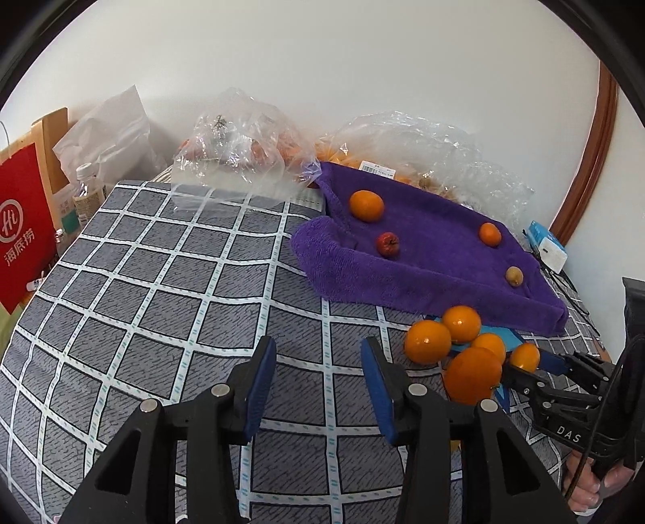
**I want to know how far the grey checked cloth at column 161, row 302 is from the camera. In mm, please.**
142 millimetres.

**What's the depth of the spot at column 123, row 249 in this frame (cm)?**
16.1 centimetres.

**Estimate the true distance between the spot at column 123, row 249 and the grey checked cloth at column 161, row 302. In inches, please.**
2.9 inches.

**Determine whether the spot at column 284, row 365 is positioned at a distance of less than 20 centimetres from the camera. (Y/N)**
Y.

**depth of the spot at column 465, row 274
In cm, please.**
24.5 centimetres.

